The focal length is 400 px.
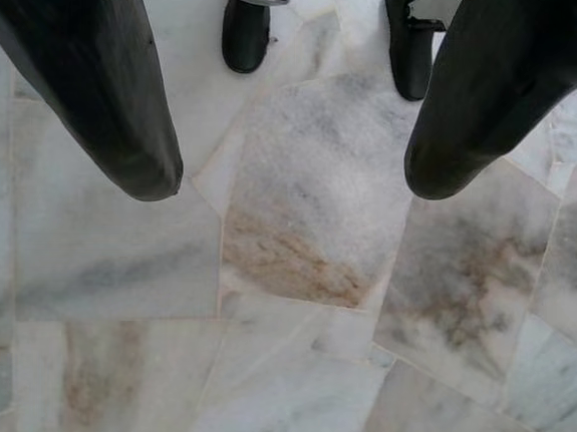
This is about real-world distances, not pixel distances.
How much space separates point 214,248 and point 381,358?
37.3 cm

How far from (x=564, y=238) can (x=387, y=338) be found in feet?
1.344

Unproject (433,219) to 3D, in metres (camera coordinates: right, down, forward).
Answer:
(0.263, 0.005, 0.727)

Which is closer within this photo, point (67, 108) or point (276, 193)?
point (67, 108)

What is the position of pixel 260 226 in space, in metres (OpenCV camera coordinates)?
(-0.047, 0.016, 0.672)

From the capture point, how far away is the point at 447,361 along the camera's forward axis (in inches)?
30.24

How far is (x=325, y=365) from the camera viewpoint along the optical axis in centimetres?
72.3

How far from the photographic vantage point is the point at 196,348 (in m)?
0.678

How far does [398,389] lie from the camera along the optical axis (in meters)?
0.756

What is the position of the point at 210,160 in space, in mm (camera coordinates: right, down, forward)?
(-126, -89, 642)

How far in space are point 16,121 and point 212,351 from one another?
47.1 centimetres

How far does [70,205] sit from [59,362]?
25.8 centimetres

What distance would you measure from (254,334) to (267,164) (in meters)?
0.292

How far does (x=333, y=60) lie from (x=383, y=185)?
22.8 centimetres

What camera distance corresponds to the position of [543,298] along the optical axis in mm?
794

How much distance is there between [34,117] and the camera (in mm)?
590

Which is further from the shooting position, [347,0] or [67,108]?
[347,0]

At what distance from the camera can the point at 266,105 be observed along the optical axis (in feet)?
2.112

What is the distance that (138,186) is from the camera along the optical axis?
9.2 cm

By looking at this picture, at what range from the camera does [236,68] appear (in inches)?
24.30

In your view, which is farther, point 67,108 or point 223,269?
point 223,269
